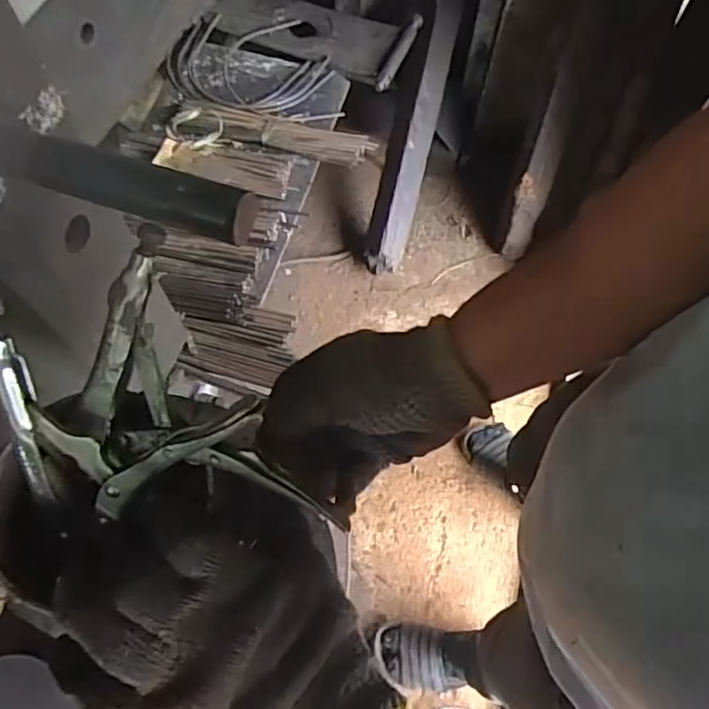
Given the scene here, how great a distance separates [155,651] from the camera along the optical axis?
0.26 metres

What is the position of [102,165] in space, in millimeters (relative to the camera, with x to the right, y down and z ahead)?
(-154, -116, 371)

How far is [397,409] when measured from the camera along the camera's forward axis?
1.091 feet

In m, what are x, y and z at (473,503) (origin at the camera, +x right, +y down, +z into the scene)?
(0.241, 0.302, 1.224)

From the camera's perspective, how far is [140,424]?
32.8 centimetres

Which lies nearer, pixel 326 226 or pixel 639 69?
pixel 639 69

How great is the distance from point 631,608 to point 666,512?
41 millimetres

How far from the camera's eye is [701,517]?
0.23 metres

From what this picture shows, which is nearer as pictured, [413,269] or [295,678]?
[295,678]

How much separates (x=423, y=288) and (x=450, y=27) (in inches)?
21.36

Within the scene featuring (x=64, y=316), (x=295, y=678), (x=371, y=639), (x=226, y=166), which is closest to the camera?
(x=295, y=678)

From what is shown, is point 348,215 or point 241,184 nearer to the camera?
point 241,184

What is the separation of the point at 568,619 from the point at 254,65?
43.46 inches

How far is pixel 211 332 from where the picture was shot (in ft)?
2.91

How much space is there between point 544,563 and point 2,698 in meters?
0.28

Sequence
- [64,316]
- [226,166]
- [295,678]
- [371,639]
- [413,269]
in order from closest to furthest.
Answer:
[295,678], [64,316], [226,166], [371,639], [413,269]

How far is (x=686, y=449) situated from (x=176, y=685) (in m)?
0.23

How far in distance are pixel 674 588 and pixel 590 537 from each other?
2.01 inches

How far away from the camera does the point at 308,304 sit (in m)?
1.37

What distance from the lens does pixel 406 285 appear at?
140.3cm

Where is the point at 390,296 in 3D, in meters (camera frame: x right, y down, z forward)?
(0.083, -0.135, 1.395)

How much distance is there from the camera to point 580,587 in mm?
282

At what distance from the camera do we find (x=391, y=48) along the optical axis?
115.4 centimetres
